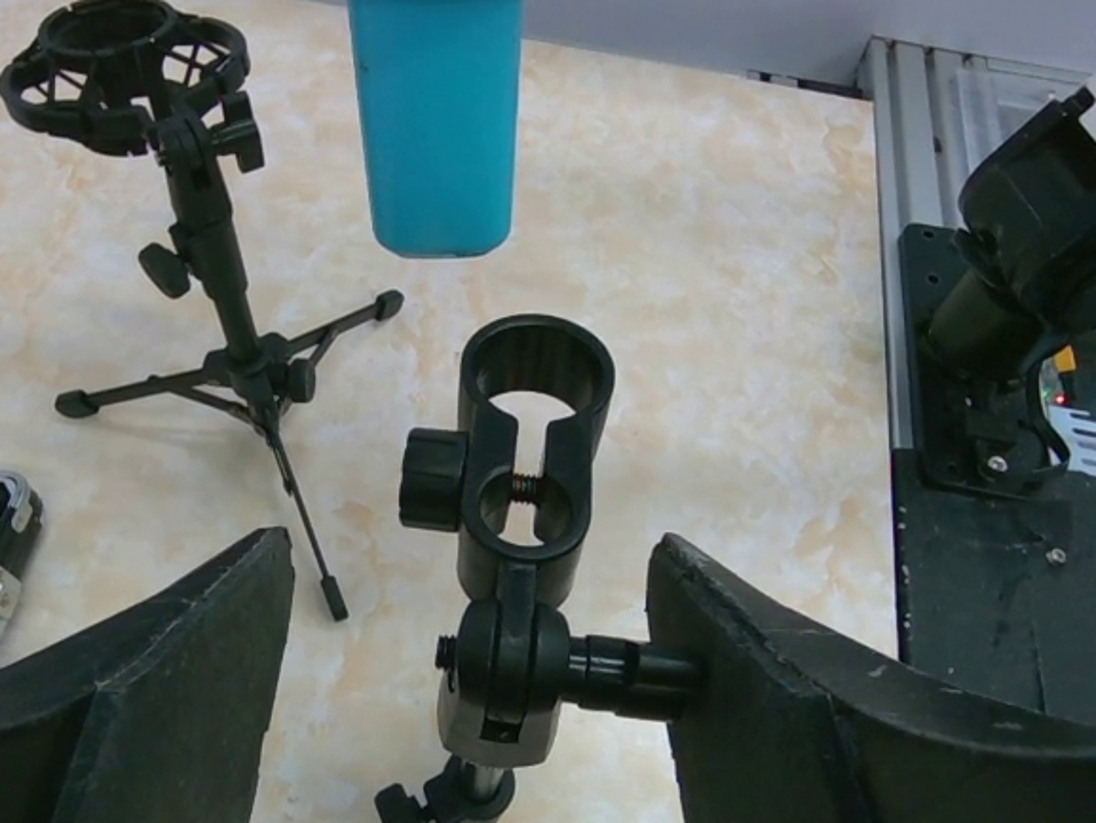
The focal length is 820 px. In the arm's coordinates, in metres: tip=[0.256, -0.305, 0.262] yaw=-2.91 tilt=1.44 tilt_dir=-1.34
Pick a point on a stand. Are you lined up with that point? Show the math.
Stand: at (82, 78)
Spot straight below the gripper: (461, 555)
Error right in the picture ≈ -0.151 m
Error up in the picture ≈ 0.233 m
Picture right, in the arm's axes = (cos(yaw), sin(yaw)) = (cos(-2.91), sin(-2.91)) = (-0.973, -0.230)
Picture up, in the arm's axes = (-sin(yaw), cos(yaw)) = (0.230, -0.973)
Move = error right · picture right + error up · picture up = -0.151 · (-0.973, -0.230) + 0.233 · (0.230, -0.973) = (0.201, -0.192) m
Target = tip + move = (0.256, -0.305) + (0.201, -0.192) = (0.457, -0.497) m
Length of the move = √(0.201² + (-0.192)²) = 0.278 m
Lined up (within 0.02 m)? 0.278 ≥ 0.02, so no
